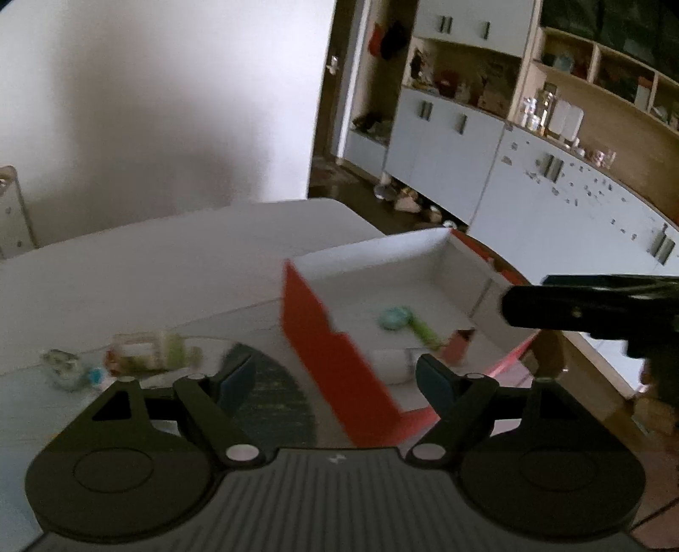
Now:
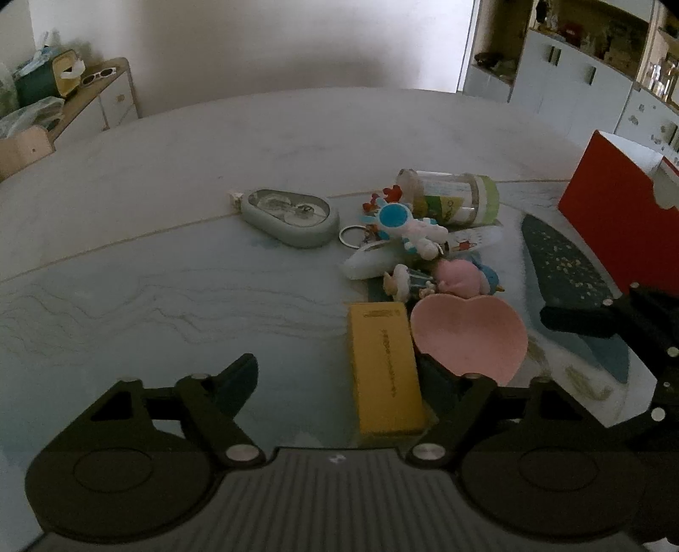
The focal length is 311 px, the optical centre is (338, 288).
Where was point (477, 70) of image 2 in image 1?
[354, 134]
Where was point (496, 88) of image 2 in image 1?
[372, 150]
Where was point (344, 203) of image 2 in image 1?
[100, 354]
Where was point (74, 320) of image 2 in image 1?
out of view
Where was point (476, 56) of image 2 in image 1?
[355, 120]
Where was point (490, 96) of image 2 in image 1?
[368, 159]
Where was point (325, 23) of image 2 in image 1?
[176, 125]
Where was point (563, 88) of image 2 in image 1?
[435, 142]
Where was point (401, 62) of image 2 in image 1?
[250, 152]
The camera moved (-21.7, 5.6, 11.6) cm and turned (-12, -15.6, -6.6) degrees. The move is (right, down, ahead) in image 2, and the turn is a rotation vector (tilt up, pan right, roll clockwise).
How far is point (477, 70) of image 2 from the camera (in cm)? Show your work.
Same point in image 1: (354, 134)
Lens distortion: too large to triangulate
Estimated depth ~ 212.2 cm
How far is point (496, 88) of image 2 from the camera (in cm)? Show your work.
Same point in image 1: (372, 150)
Lens distortion: too large to triangulate
Estimated depth ~ 202.1 cm
